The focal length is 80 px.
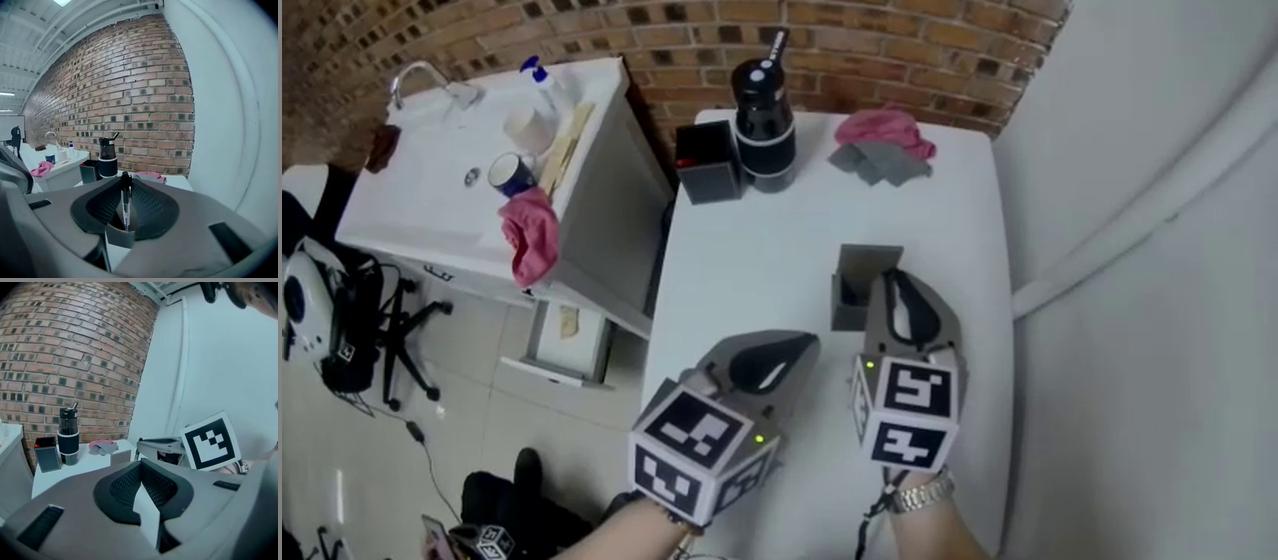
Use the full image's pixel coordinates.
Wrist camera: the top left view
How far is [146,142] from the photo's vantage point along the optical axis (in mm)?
576

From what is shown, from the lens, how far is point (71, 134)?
0.727m

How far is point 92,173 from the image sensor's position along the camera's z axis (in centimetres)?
34.3

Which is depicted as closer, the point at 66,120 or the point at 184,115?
the point at 184,115

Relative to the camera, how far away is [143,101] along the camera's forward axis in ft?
1.789

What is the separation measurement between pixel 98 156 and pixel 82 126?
32.7 cm

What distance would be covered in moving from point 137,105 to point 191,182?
0.637m

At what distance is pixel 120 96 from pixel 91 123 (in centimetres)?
34.6

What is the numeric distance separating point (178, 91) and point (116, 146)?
59.7 centimetres

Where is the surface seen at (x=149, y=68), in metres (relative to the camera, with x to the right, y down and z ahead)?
(0.092, -0.527, 0.504)

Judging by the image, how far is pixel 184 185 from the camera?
15.35 inches

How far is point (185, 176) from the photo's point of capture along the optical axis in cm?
54.4

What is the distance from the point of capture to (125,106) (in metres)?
0.574

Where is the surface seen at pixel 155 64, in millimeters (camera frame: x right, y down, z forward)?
(135, -557, 492)

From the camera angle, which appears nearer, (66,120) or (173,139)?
(173,139)

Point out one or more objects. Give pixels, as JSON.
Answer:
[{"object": "black pen", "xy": [126, 200]}, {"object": "small grey pen holder", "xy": [118, 234]}]

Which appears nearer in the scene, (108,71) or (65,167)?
(65,167)

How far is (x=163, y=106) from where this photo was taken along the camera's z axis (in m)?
0.526
